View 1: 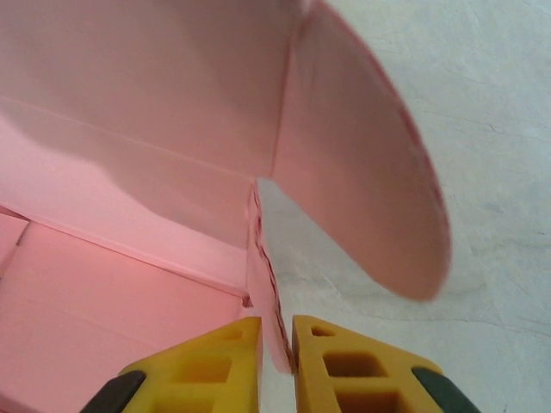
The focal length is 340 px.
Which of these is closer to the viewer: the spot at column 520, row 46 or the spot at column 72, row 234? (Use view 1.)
spot at column 72, row 234
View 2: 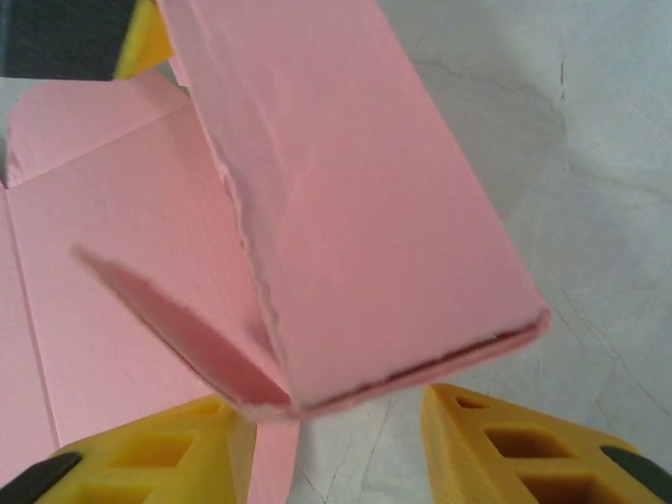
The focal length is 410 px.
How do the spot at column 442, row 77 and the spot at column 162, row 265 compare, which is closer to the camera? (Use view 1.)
spot at column 162, row 265
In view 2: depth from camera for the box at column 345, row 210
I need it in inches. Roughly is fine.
3
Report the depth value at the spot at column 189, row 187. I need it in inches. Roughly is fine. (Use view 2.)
7
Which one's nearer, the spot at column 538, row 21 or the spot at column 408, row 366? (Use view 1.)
spot at column 408, row 366
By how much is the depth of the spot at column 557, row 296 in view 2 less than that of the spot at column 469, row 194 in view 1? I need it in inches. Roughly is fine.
3
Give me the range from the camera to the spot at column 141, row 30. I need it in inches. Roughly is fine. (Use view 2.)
5
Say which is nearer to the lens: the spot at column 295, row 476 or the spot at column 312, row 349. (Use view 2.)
spot at column 312, row 349
